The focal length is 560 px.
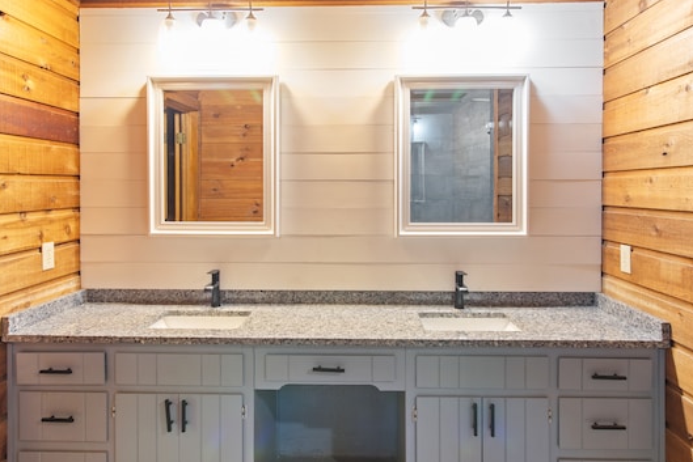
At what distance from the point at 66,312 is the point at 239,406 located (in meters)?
0.94

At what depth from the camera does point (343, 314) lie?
2.40 metres

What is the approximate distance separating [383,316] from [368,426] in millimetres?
631

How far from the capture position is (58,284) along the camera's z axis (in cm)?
245

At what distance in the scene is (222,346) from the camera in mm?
2073

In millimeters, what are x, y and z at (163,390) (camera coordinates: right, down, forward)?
(-693, 605, 2081)

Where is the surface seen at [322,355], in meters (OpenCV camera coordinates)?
(-0.09, 0.47, 2.08)

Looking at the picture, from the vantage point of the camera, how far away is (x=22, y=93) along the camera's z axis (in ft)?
7.14

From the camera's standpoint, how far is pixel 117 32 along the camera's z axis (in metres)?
2.59

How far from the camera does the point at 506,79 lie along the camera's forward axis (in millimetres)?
2509

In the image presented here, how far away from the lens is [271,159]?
2.55m

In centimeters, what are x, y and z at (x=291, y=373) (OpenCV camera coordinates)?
(-21, 54, 208)

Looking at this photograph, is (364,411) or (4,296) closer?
(4,296)

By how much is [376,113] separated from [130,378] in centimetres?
154

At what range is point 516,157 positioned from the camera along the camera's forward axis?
100 inches

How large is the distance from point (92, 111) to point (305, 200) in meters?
1.07

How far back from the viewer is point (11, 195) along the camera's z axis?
2109 mm

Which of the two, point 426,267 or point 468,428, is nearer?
point 468,428

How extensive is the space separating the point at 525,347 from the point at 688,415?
572mm

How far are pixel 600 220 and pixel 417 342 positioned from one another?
1.13m

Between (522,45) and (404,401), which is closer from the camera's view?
(404,401)
